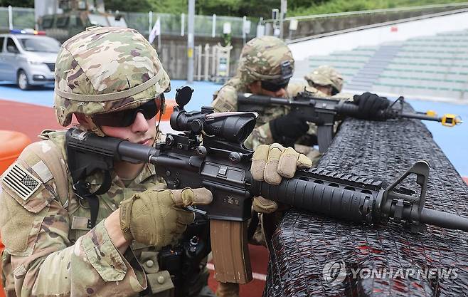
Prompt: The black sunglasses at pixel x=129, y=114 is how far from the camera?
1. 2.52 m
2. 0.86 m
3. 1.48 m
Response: 3.

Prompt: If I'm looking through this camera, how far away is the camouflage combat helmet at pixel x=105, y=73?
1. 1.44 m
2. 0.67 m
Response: 1.

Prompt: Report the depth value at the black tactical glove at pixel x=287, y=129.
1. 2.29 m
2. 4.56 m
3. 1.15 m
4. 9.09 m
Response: 1.

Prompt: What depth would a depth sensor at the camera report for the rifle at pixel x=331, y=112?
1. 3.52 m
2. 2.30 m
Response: 2.

